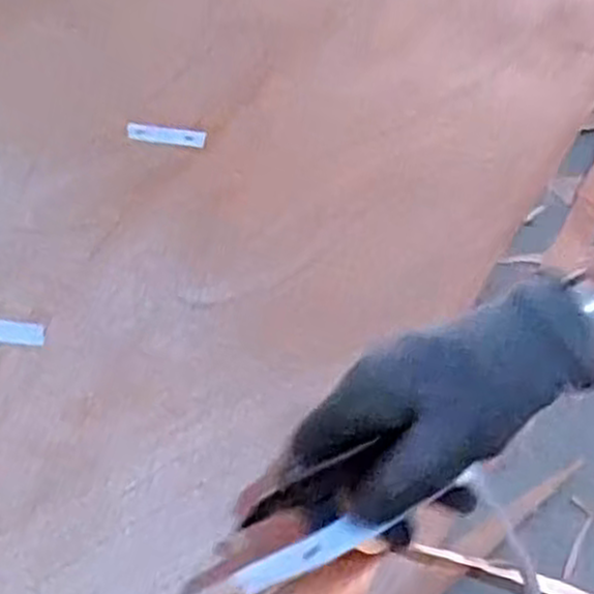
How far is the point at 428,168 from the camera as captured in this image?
1.774 ft

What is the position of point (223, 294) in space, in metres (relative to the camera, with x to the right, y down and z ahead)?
(-0.043, -0.002, 0.485)

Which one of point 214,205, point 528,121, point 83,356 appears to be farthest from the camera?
point 528,121

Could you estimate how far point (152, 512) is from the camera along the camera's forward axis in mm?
418

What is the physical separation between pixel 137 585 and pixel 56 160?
0.922ft

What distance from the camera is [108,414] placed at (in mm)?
444

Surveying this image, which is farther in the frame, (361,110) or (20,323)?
(361,110)

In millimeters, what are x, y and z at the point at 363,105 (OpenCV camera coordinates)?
(45, -131, 563)

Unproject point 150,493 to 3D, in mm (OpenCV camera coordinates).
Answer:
(-75, 101, 423)

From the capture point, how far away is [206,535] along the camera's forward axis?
0.41 meters

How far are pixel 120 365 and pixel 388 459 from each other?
184 mm

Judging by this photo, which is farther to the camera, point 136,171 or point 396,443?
point 136,171

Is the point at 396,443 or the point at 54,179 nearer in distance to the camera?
the point at 396,443

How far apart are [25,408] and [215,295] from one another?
4.83 inches

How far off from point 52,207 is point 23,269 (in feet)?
0.16

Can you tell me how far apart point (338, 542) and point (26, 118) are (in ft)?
1.18

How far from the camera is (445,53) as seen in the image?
0.59m

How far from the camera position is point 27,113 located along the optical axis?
0.56 metres

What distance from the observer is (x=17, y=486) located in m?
0.42

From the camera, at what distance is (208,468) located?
1.410 ft

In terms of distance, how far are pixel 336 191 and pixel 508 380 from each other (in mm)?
229

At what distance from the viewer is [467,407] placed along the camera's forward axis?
334 mm

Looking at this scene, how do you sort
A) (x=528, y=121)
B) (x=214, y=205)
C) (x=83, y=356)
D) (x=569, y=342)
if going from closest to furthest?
1. (x=569, y=342)
2. (x=83, y=356)
3. (x=214, y=205)
4. (x=528, y=121)
